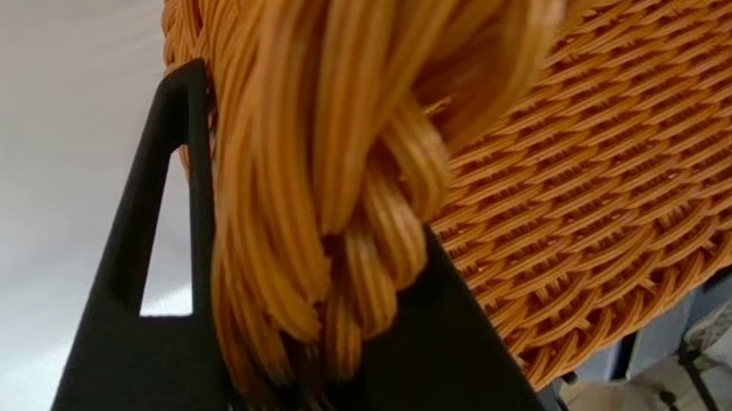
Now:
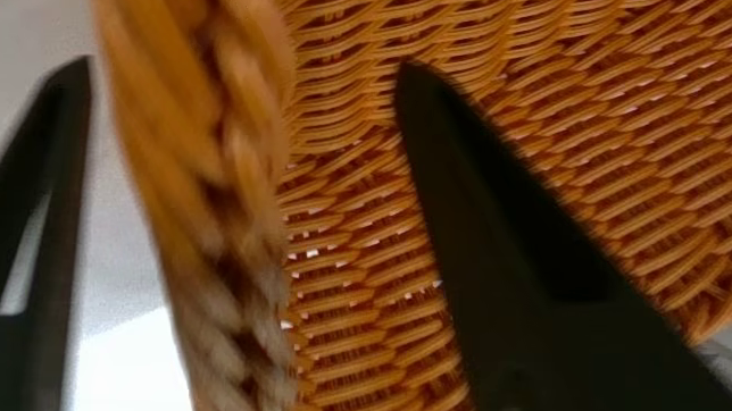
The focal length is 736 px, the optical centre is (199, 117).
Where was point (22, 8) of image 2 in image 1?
[0, 8]
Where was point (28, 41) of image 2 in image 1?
[9, 36]
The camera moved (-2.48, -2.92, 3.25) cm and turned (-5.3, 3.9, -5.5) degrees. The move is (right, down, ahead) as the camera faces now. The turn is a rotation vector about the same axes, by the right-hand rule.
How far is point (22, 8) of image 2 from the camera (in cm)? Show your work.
In image 1: (0, 8)
Lens distortion: small
Without the rotation = (0, 8) rotated by (5.3, -3.9, 5.5) degrees = (-44, -88)
Disparity in y = -88 - 8 = -96 px
Pixels from centre = -88 - 117 = -205 px
Depth = (focal length * move down - pixels from centre * move ahead) / disparity = (736 * (-2.92) - (-205) * 3.25) / (-96) = (-2149.12 - (-666.25)) / (-96) = -1482.87 / (-96) = 15.4 cm
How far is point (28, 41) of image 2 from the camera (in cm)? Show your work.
In image 1: (9, 36)
Lens distortion: small
Without the rotation = (9, 36) rotated by (5.3, -3.9, 5.5) degrees = (-37, -57)
Disparity in y = -57 - 41 = -98 px
Pixels from centre = -57 - 117 = -174 px
Depth = (focal length * move down - pixels from centre * move ahead) / disparity = (736 * (-2.92) - (-174) * 3.25) / (-98) = (-2149.12 - (-565.5)) / (-98) = -1583.62 / (-98) = 16.2 cm
